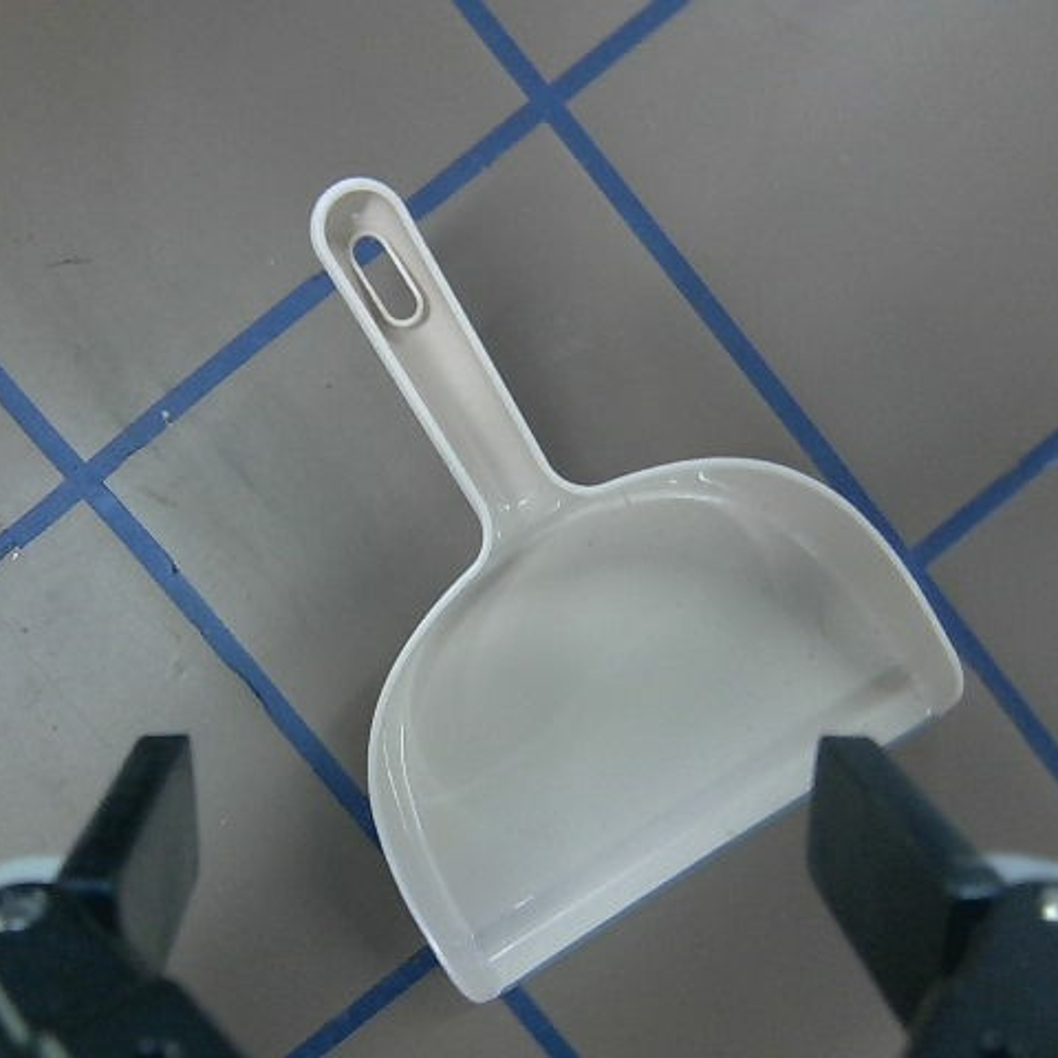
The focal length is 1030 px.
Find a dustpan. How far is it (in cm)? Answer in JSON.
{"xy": [616, 695], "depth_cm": 41.9}
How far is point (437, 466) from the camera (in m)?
0.41
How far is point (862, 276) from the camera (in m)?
0.42
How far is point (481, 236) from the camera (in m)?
0.41
